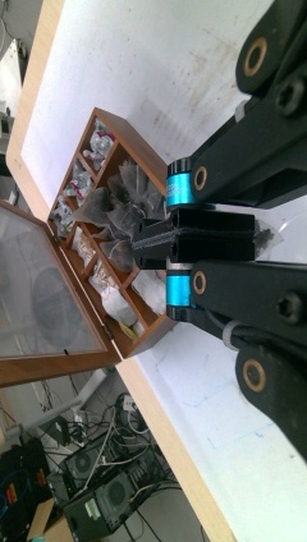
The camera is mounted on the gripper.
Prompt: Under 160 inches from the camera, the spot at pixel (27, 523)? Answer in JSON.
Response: {"value": true}

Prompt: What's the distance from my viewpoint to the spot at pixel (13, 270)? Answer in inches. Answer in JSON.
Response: {"value_in": 12.0}

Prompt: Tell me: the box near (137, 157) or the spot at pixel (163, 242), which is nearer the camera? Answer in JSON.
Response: {"value": "spot at pixel (163, 242)"}

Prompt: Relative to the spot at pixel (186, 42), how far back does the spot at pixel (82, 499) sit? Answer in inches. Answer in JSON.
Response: {"value_in": 37.1}

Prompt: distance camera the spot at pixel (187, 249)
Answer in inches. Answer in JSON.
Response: {"value_in": 3.4}

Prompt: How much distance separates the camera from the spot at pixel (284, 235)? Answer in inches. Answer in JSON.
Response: {"value_in": 10.1}

